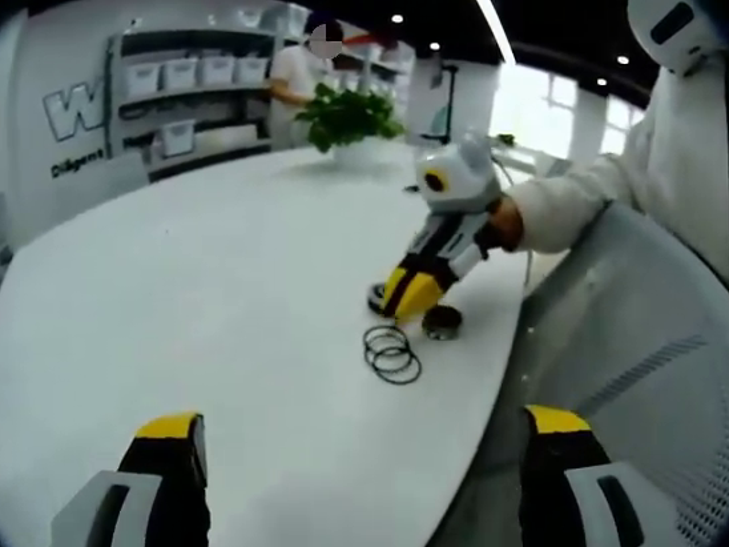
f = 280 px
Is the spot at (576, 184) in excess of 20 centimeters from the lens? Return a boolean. true
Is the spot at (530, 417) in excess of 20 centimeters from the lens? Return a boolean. false
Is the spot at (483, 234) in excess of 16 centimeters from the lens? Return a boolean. true
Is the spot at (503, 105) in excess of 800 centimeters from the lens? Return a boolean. false
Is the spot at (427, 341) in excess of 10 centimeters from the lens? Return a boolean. true
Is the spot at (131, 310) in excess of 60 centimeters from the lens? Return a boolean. false
